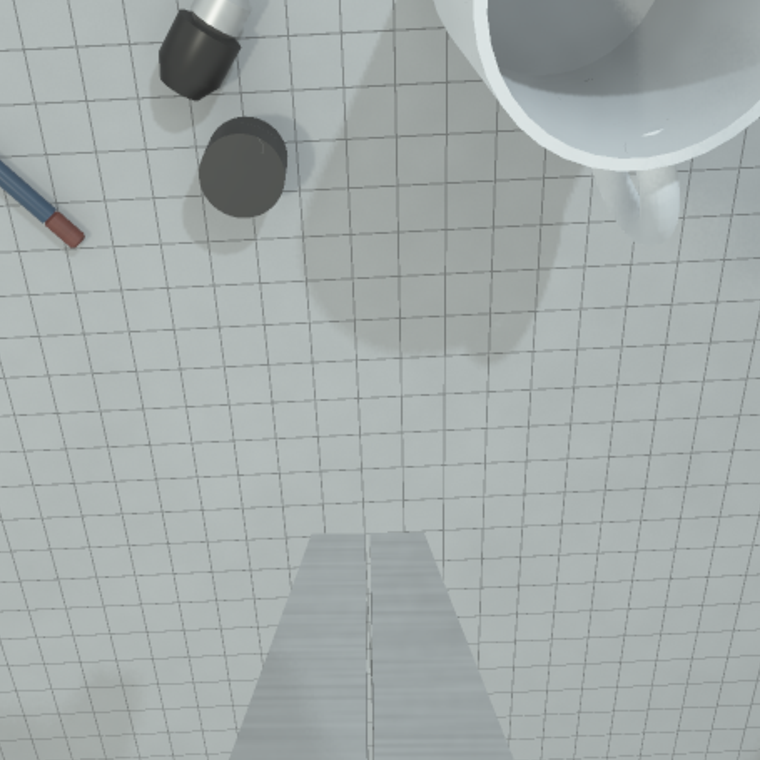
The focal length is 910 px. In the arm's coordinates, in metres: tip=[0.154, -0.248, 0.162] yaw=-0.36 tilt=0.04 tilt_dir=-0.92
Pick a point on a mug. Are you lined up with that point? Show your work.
Mug: pixel (635, 70)
Where the gripper would land: (344, 164)
Error right in the image ~ 0.087 m
Error up in the image ~ 0.036 m
Image right, in the arm's axes = (cos(yaw), sin(yaw)) = (cos(-0.36), sin(-0.36)) = (0.936, -0.352)
Image up, in the arm's axes = (-sin(yaw), cos(yaw)) = (0.352, 0.936)
Move = error right * image right + error up * image up = 0.087 * (0.936, -0.352) + 0.036 * (0.352, 0.936) = (0.094, 0.003) m
Target = tip + move = (0.154, -0.248) + (0.094, 0.003) = (0.248, -0.245) m
Length of the move = sqrt(0.094**2 + 0.003**2) = 0.094 m
Lined up (within 0.02 m)? 0.094 >= 0.02, so no
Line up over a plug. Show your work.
Plug: pixel (204, 40)
Where the gripper would land: (344, 164)
Error right in the image ~ -0.042 m
Error up in the image ~ 0.045 m
Image right, in the arm's axes = (cos(yaw), sin(yaw)) = (cos(-0.36), sin(-0.36)) = (0.936, -0.352)
Image up, in the arm's axes = (-sin(yaw), cos(yaw)) = (0.352, 0.936)
Move = error right * image right + error up * image up = -0.042 * (0.936, -0.352) + 0.045 * (0.352, 0.936) = (-0.023, 0.057) m
Target = tip + move = (0.154, -0.248) + (-0.023, 0.057) = (0.131, -0.191) m
Length of the move = sqrt((-0.023)**2 + 0.057**2) = 0.061 m
Already lined up (within 0.02 m)? 0.061 >= 0.02, so no
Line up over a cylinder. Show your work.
Cylinder: pixel (244, 167)
Where the gripper would land: (344, 164)
Error right in the image ~ -0.033 m
Error up in the image ~ 0.007 m
Image right, in the arm's axes = (cos(yaw), sin(yaw)) = (cos(-0.36), sin(-0.36)) = (0.936, -0.352)
Image up, in the arm's axes = (-sin(yaw), cos(yaw)) = (0.352, 0.936)
Move = error right * image right + error up * image up = -0.033 * (0.936, -0.352) + 0.007 * (0.352, 0.936) = (-0.028, 0.018) m
Target = tip + move = (0.154, -0.248) + (-0.028, 0.018) = (0.126, -0.230) m
Length of the move = sqrt((-0.028)**2 + 0.018**2) = 0.033 m
Already lined up (within 0.02 m)? 0.033 >= 0.02, so no
